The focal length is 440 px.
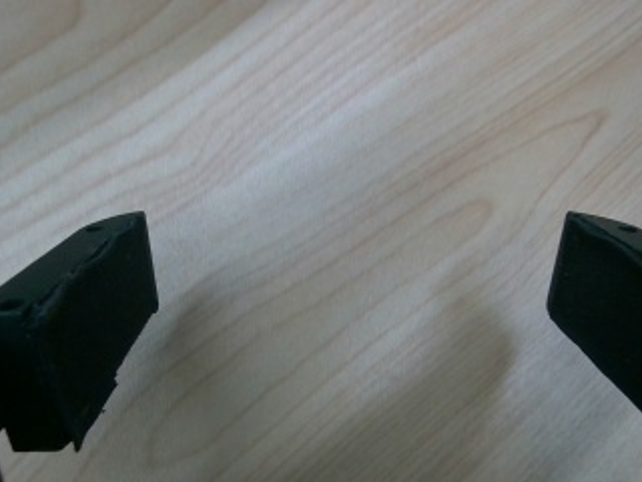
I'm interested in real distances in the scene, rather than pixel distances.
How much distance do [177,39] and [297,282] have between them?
0.09 metres

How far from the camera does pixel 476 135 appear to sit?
129mm

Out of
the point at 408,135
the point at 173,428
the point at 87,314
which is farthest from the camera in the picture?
the point at 408,135

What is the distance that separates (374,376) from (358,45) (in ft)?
0.33

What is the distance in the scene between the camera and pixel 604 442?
10.3cm

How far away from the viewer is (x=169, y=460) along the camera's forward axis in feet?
0.32

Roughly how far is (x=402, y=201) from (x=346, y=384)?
5.1 cm

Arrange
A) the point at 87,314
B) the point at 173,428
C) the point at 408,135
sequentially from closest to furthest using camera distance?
the point at 87,314
the point at 173,428
the point at 408,135

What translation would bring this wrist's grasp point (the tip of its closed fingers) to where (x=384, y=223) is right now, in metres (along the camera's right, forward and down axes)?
(0.007, 0.007, -0.007)

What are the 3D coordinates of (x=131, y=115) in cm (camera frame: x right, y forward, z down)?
(-5.4, 12.5, -3.6)

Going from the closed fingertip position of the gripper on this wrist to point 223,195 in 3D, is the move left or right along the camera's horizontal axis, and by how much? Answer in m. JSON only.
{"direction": "left", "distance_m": 0.036}

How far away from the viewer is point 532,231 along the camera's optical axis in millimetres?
120

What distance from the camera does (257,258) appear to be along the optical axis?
0.372 ft

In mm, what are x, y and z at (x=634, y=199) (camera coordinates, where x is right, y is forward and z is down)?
(91, 126, -12)

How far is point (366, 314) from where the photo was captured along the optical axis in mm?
110

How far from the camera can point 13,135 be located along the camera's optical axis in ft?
0.40

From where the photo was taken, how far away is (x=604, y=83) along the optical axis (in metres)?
0.14

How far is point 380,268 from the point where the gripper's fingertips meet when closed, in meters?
0.008

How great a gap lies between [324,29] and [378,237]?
0.07 meters

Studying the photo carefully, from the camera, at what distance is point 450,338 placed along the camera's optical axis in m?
0.11

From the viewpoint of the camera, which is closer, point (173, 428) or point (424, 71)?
point (173, 428)

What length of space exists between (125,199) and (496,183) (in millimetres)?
103

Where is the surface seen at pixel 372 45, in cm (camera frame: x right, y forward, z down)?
(1.6, 13.8, -6.2)

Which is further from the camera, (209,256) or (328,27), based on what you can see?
(328,27)

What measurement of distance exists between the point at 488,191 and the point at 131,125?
0.10m

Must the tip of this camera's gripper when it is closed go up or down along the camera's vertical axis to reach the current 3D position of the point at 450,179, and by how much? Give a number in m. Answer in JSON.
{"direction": "up", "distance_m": 0.019}

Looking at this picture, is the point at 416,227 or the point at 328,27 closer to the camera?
the point at 416,227
